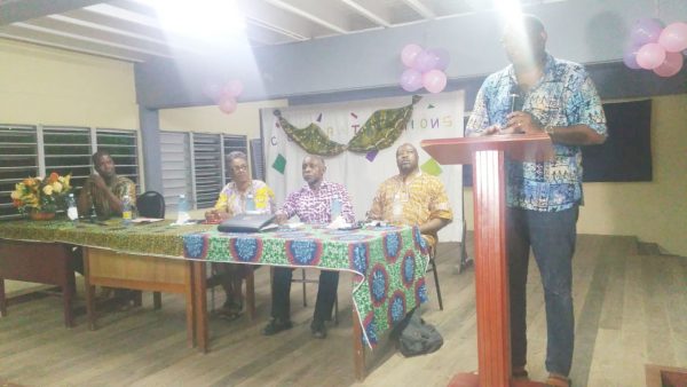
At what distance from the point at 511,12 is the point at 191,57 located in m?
3.18

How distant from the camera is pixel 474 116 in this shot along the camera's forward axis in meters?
1.93

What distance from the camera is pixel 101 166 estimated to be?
413 centimetres

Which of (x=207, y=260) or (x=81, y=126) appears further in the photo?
(x=81, y=126)

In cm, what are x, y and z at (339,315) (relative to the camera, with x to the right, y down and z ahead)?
(-3, 86, 360)

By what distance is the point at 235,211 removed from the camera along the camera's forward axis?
3.63 metres

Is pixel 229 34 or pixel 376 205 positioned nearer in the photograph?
pixel 376 205

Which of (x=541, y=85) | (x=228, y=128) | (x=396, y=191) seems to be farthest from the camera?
(x=228, y=128)

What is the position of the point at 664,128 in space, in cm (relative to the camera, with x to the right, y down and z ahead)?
(405, -82, 647)

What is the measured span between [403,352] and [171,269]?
1.40 meters

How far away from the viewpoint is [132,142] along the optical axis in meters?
5.76

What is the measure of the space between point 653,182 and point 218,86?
5.55 m

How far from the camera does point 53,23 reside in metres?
4.09

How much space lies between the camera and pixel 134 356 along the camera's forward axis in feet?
9.55

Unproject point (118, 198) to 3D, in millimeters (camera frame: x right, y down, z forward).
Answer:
(-1801, 41, 4105)

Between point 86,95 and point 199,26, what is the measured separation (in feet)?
5.61

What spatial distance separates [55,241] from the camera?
3402 millimetres

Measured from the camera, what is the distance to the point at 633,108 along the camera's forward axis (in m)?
6.54

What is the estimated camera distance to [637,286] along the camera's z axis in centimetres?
422

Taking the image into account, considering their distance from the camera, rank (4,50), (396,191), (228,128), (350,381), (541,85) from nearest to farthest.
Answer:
(541,85) < (350,381) < (396,191) < (4,50) < (228,128)

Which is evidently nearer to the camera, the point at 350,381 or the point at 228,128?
the point at 350,381

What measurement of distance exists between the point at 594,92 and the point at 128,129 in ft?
16.7

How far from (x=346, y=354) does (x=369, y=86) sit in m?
2.59
